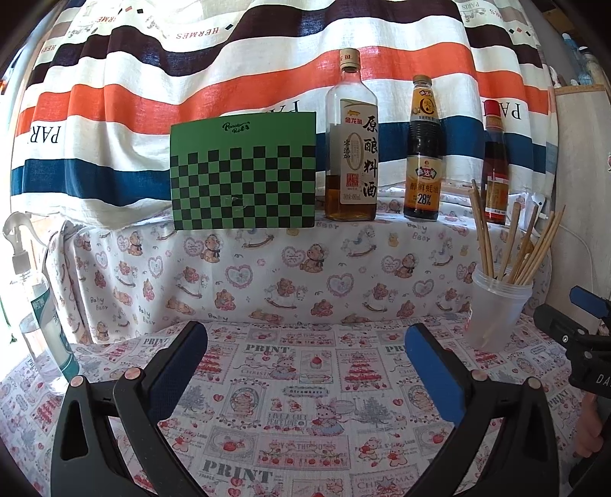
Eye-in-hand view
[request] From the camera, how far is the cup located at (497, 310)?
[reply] It's about 210 mm away.
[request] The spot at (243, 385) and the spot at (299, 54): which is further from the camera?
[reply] Farther: the spot at (299, 54)
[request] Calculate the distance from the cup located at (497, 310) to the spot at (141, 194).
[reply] Straight line: 525 mm.
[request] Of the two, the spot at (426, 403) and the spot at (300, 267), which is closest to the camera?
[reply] The spot at (426, 403), by the look of it.
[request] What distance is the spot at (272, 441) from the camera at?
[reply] Close to 147 mm.
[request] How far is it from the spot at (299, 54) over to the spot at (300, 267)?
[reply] 353 mm
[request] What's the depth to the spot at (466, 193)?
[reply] The camera is 427 mm from the spot at (466, 193).
